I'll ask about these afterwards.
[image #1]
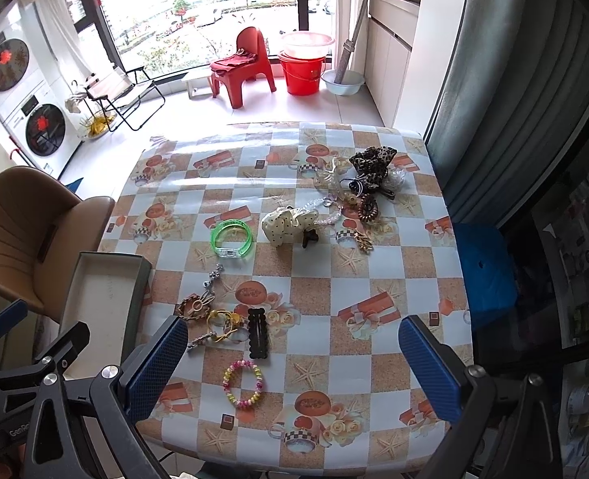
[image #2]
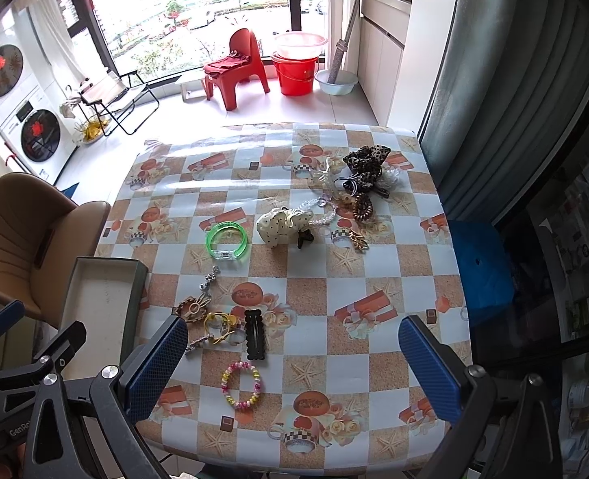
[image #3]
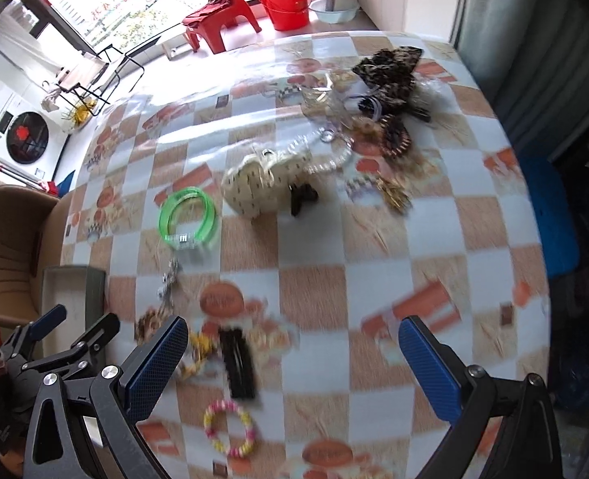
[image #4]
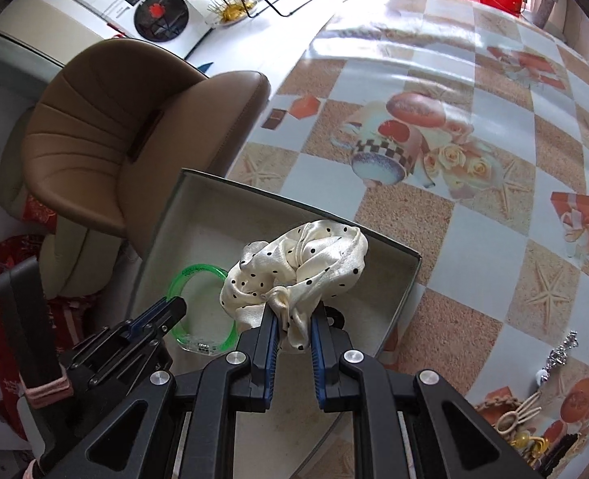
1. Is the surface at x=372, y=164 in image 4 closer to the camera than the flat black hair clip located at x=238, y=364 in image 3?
Yes
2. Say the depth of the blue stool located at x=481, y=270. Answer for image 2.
54.3cm
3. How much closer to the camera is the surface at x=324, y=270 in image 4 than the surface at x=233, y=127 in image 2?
51.1cm
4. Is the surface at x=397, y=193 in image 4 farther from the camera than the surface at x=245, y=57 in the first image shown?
No
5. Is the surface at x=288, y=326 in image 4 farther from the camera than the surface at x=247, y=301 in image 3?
No
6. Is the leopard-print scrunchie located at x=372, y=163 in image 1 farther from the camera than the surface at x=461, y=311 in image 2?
Yes
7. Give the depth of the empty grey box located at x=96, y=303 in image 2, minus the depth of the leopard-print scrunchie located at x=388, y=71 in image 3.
14.3cm
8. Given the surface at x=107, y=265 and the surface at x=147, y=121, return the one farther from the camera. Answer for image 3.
The surface at x=147, y=121
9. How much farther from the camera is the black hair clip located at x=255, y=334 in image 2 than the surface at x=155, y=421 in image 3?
14.2cm
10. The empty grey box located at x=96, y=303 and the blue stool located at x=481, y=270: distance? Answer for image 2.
95.3cm
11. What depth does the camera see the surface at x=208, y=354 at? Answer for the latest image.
18.1cm
